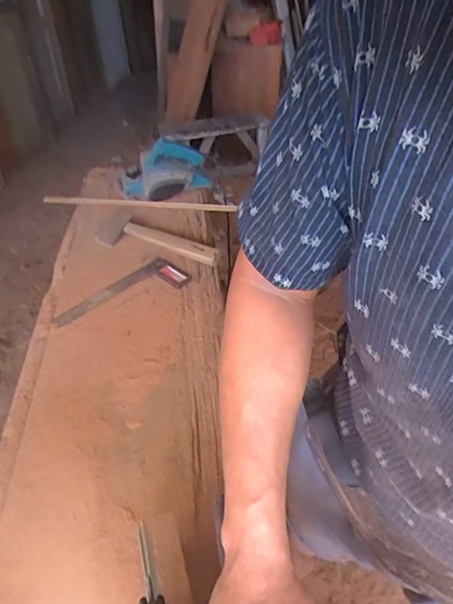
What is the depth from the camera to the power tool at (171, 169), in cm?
133.7
